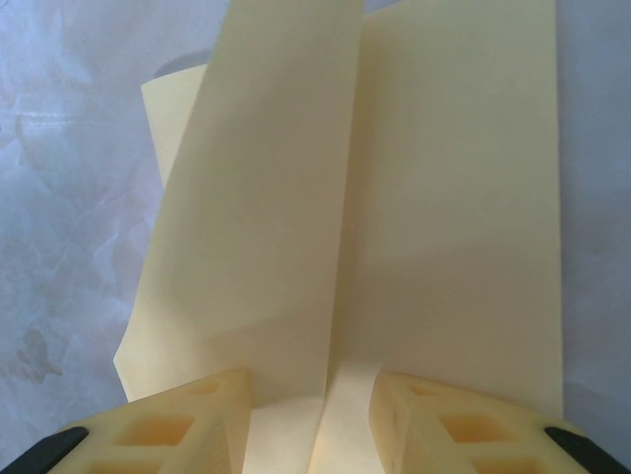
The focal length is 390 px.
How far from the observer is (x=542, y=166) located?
0.210 feet

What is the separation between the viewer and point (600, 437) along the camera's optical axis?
69 mm

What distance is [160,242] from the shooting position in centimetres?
11.1

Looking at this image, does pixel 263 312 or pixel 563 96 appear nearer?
pixel 563 96

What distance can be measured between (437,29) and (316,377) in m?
0.078

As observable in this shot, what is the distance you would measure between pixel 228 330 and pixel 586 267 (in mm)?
81

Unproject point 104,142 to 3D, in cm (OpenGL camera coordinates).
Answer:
(-6.8, 3.1, -12.3)

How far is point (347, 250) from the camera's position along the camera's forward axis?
3.30 inches

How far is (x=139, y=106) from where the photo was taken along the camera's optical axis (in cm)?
11.1

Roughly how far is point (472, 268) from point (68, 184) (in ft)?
0.455

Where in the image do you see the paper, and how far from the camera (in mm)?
(444, 217), 73 mm

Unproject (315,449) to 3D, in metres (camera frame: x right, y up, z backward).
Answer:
(0.000, -0.054, -0.100)

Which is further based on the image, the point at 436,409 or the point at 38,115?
the point at 38,115

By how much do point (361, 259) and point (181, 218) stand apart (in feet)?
0.167

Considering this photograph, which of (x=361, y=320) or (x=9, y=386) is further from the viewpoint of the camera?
(x=9, y=386)

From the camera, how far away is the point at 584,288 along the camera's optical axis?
2.57 inches

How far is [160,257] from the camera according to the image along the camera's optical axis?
0.367 feet

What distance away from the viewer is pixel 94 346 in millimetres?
156
